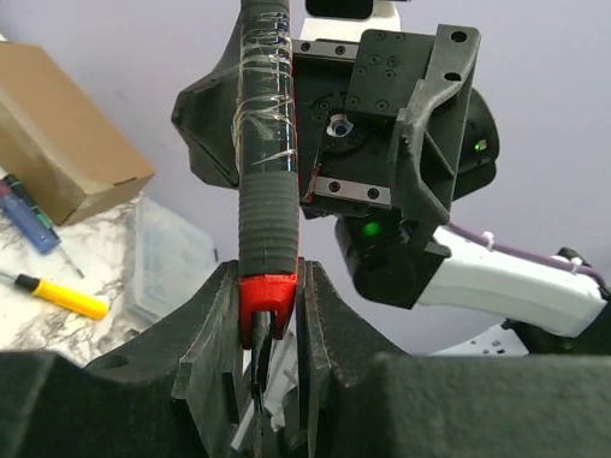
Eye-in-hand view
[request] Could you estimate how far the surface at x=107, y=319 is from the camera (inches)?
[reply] 21.0
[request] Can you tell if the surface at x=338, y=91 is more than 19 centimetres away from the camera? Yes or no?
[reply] yes
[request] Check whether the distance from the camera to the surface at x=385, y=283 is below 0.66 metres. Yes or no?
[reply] yes
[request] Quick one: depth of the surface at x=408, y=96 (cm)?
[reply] 23.9
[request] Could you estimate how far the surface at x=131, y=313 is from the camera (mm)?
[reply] 562
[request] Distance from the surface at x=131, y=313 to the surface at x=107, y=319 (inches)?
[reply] 1.3
